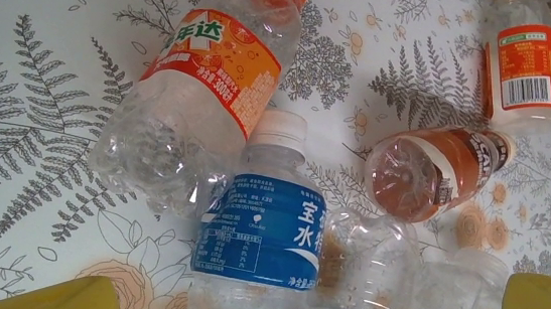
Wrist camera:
i wonder if the label located at [263, 237] is wider than 10 centimeters
(Y/N)
N
The blue-labelled bottle located at [254, 265] is how far from the camera in cm?
I'd estimate 16.7 centimeters.
